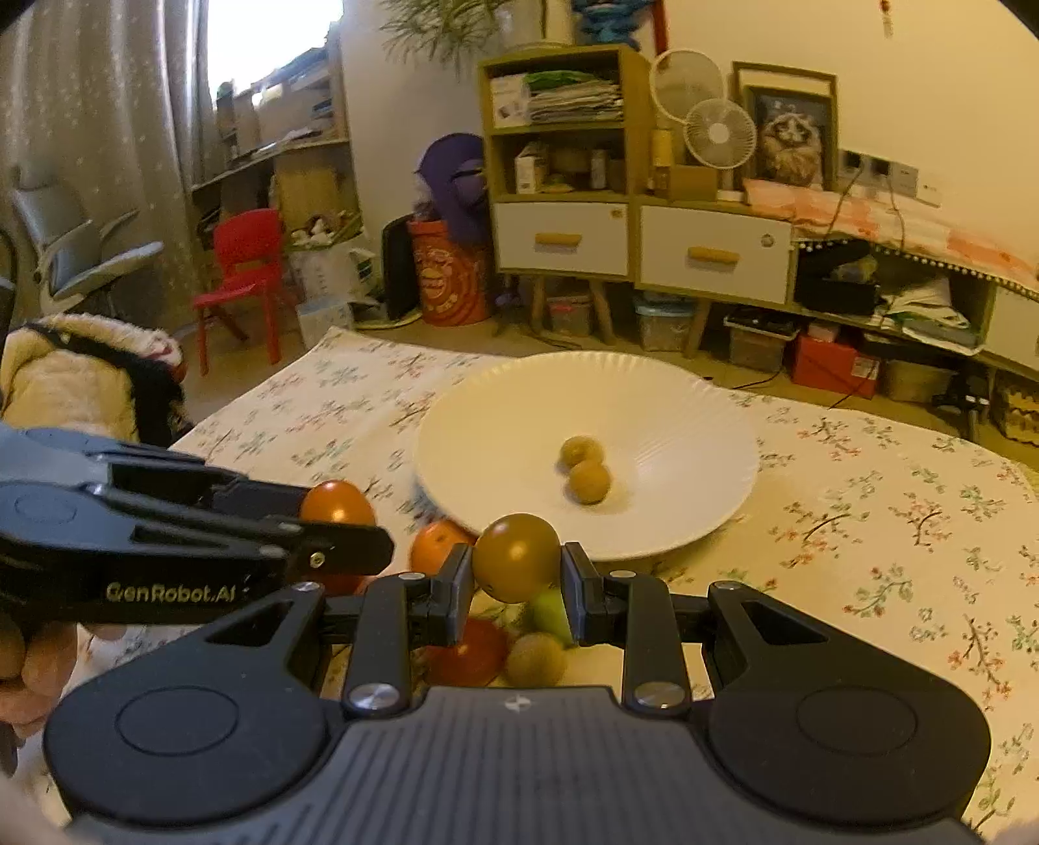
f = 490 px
To crop the tomato at (474,661) out of the photo while keeping the tan round fruit at (589,482), which edge should you trim from: bottom or top?

bottom

Does reaching the tan round fruit at (589,482) with the camera take a longer move than reaching the tomato at (474,661)?

yes

